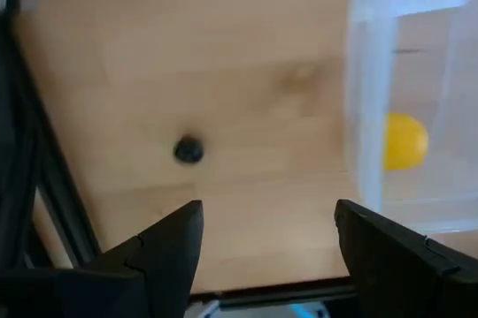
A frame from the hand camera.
> Where the black frame rail located at (x=34, y=189) currently is, that's where the dark berry located at (x=187, y=149) should go; what's the move in the camera's left/right, up/down and forward/back directions? Answer in metres.
left by 0.110 m; down by 0.030 m; back by 0.021 m
> Is the dark berry narrow enough to be grasped by fingers that can open only to 0.042 m? Yes or no?
yes
